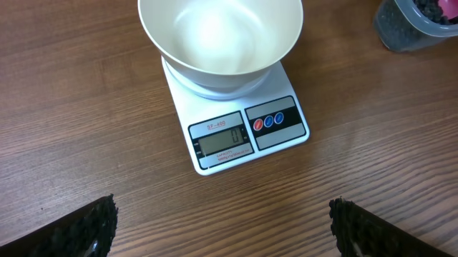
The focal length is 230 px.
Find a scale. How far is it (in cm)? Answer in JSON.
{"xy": [244, 122], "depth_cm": 28.6}
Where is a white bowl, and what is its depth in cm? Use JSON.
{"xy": [222, 39], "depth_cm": 29.3}
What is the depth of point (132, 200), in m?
0.268
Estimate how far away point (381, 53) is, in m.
0.366
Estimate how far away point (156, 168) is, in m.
0.280
